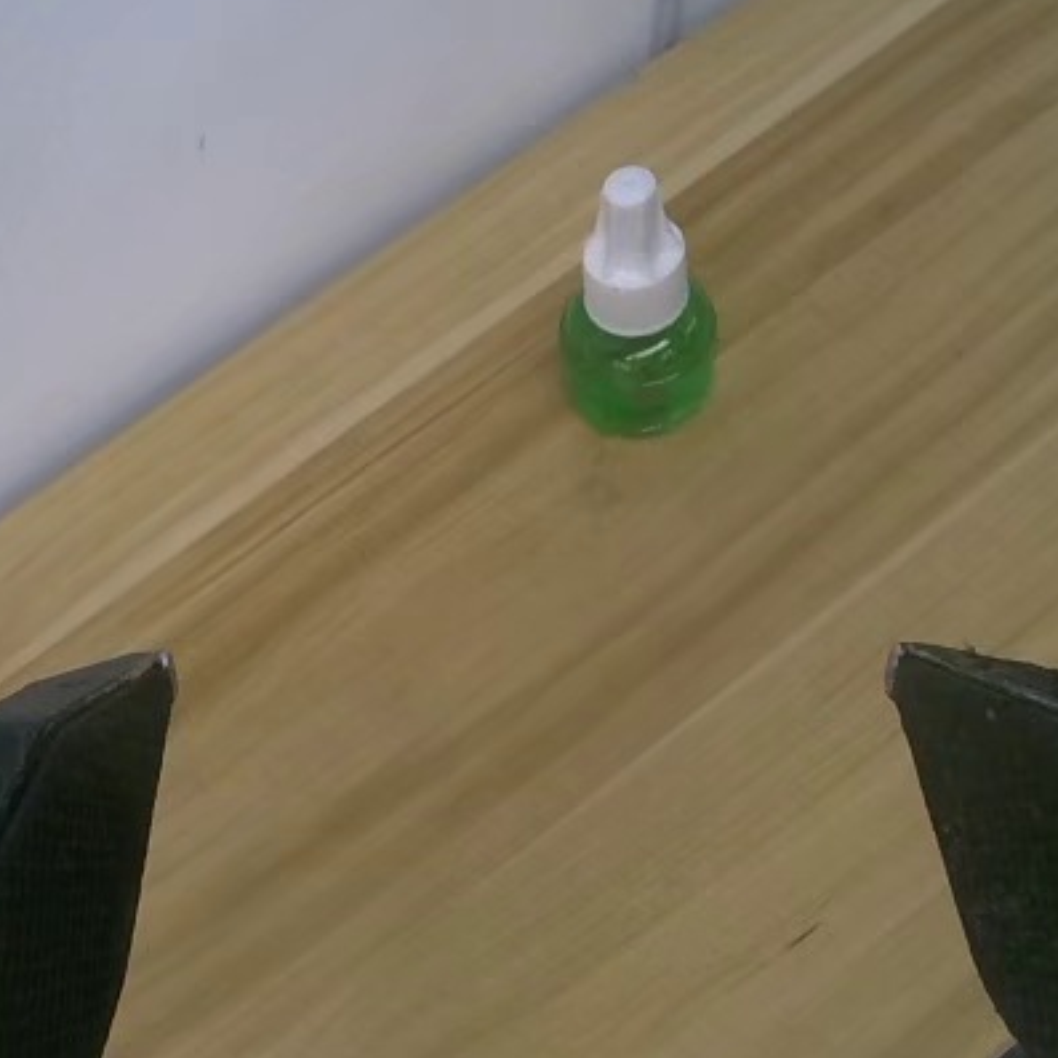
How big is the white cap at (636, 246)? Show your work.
Real size ≈ 4.3 cm
Opposite edges: (636, 169), (636, 334)
Size in the image = 334 − 169 = 165 px
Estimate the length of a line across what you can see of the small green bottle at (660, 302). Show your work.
Real size ≈ 3.9 cm
Opposite edges: (571, 302), (710, 302)
Size in the image = 710 − 571 = 139 px
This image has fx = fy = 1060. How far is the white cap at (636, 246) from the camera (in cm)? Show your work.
Depth = focal length × real size / size in the image = 1060 × 4.3 / 165 = 27.6 cm
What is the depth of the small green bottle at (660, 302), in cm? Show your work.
Depth = focal length × real size / size in the image = 1060 × 3.9 / 139 = 29.7 cm
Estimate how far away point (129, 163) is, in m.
0.31
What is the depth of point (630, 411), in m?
0.30
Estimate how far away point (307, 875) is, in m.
0.29
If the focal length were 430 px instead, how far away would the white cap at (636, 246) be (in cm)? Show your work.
Depth = focal length × real size / size in the image = 430 × 4.3 / 165 = 11.2 cm
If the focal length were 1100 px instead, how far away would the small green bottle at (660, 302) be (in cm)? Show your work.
Depth = focal length × real size / size in the image = 1100 × 3.9 / 139 = 30.9 cm
